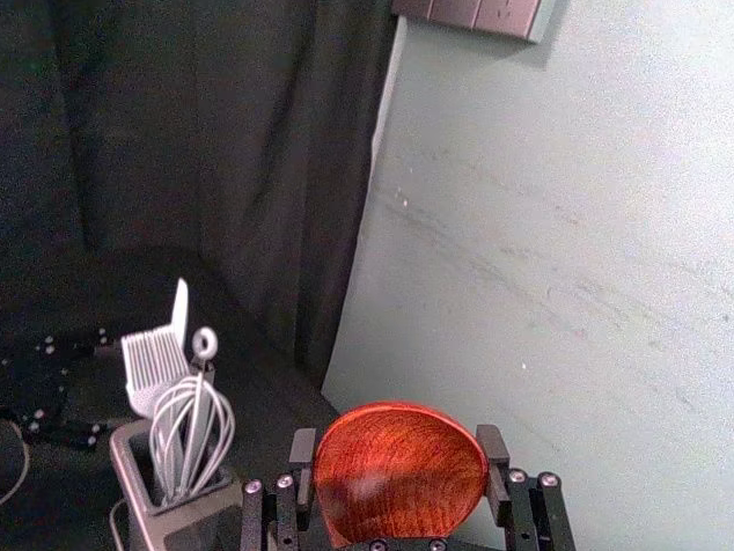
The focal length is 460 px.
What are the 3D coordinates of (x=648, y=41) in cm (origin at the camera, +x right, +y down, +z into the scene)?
(32.9, -27.4, 52.9)

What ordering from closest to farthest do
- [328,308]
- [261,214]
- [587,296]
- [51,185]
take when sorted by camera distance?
1. [587,296]
2. [51,185]
3. [261,214]
4. [328,308]

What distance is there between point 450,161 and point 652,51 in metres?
0.310

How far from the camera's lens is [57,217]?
0.711 metres

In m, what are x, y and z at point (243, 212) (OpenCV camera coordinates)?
(-0.235, -0.120, 0.869)

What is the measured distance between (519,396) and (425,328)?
208mm

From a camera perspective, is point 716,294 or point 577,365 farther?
point 577,365

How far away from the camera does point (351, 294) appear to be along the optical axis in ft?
3.273

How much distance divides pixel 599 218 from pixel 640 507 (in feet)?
1.303

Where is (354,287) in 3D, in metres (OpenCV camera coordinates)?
(-0.026, 0.026, 0.985)

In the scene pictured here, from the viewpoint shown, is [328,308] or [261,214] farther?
[328,308]

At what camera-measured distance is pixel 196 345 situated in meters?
0.288

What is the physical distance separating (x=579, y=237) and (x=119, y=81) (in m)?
0.697

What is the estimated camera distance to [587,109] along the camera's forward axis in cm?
59.1

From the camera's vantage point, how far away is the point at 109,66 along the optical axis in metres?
0.648

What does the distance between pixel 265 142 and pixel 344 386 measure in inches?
22.75

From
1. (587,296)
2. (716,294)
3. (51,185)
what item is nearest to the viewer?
(716,294)

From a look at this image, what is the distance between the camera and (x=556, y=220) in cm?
64.4

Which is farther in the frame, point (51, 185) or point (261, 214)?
point (261, 214)

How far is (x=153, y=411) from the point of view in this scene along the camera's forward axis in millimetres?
267

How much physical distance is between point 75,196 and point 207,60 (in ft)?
0.976

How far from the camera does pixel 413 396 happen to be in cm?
90.2

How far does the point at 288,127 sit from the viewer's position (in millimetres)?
810
